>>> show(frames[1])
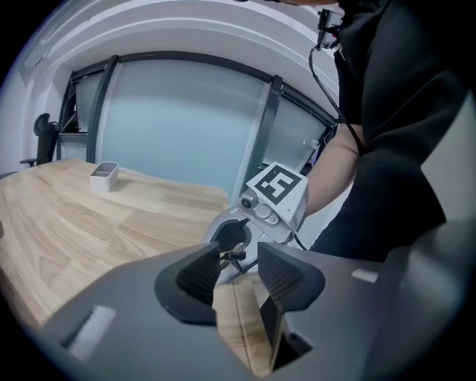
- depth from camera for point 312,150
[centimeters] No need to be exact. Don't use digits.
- One hundred twenty-eight centimetres.
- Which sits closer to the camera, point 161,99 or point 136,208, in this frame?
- Point 136,208.
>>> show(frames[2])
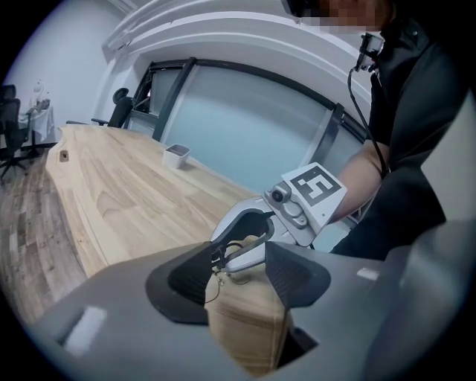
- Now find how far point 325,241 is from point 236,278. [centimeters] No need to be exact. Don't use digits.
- One hundred fifty-three centimetres.
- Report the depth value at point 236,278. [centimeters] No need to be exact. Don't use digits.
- Seventeen centimetres.
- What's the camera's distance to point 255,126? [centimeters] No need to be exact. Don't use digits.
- One hundred one centimetres.
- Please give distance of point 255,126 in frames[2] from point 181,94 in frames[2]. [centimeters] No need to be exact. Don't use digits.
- One hundred eight centimetres.
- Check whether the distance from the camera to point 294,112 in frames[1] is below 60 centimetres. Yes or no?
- No.
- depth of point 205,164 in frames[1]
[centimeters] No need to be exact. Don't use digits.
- One hundred one centimetres.
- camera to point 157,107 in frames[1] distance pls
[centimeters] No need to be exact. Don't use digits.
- Seventy-five centimetres.
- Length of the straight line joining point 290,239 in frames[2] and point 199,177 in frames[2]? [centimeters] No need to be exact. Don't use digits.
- Forty-seven centimetres.
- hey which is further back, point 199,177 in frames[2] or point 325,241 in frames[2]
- Point 325,241 in frames[2].
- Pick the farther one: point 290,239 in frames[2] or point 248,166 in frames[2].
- Point 248,166 in frames[2].
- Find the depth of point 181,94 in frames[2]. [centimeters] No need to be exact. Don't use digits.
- One hundred nine centimetres.
